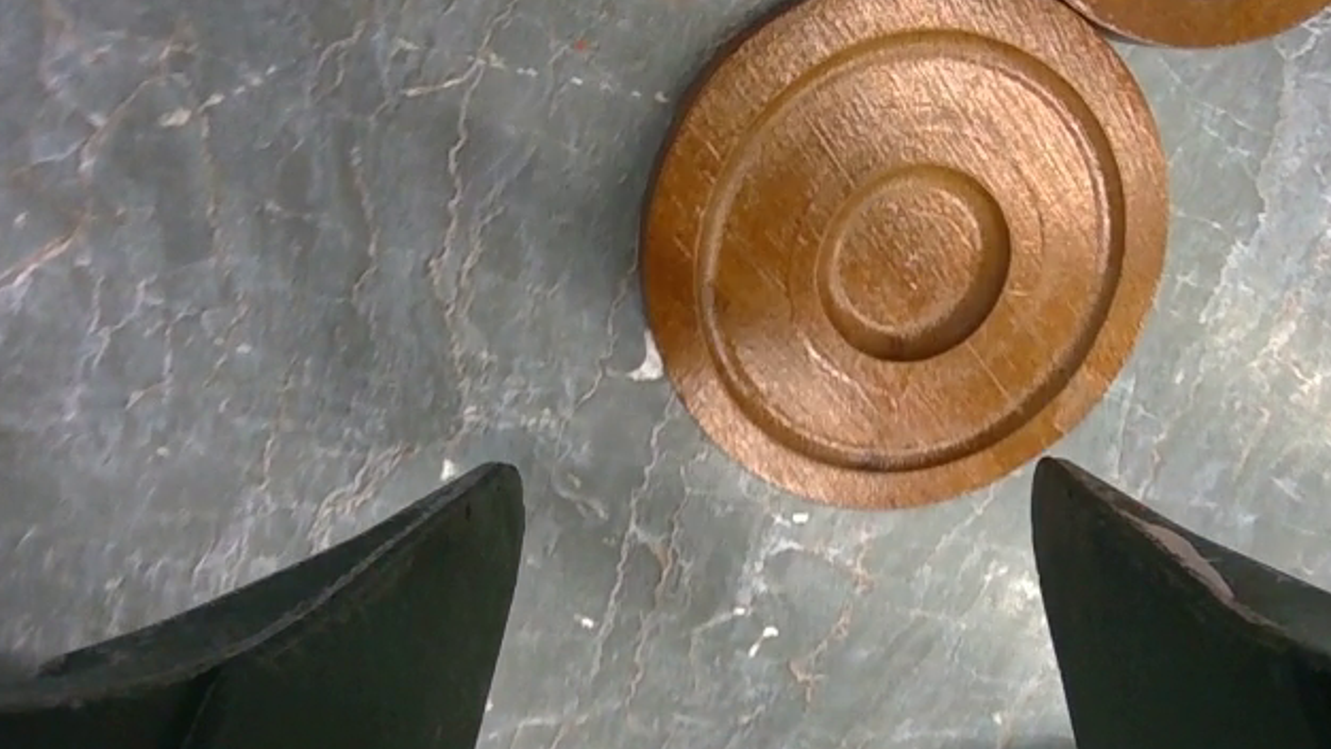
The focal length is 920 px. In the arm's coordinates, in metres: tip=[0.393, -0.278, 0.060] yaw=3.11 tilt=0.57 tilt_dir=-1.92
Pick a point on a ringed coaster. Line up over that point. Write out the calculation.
Ringed coaster: at (906, 237)
Where the gripper would land: (735, 398)
Gap right in the image ≈ 0.036 m
Gap up in the image ≈ 0.029 m
Image right, in the arm's axes = (cos(yaw), sin(yaw)) = (cos(3.11), sin(3.11)) = (-1.000, 0.032)
Image up, in the arm's axes = (-sin(yaw), cos(yaw)) = (-0.032, -1.000)
Move = gap right × image right + gap up × image up = 0.036 × (-1.000, 0.032) + 0.029 × (-0.032, -1.000) = (-0.037, -0.028) m
Goal = tip + move = (0.393, -0.278) + (-0.037, -0.028) = (0.356, -0.306) m
Length of the move = √((-0.037)² + (-0.028)²) = 0.046 m
Lined up to begin with (within 0.02 m)? 0.046 ≥ 0.02, so no
